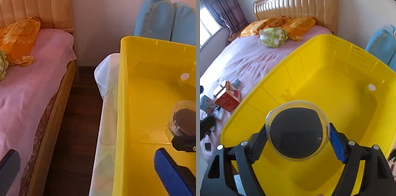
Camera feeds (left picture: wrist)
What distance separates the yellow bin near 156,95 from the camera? It's about 0.372 m away.
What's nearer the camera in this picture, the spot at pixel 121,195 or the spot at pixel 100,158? The spot at pixel 121,195 is closer to the camera.
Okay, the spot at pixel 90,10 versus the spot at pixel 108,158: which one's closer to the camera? Closer: the spot at pixel 108,158
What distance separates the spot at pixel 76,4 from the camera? The depth is 1.042 m.
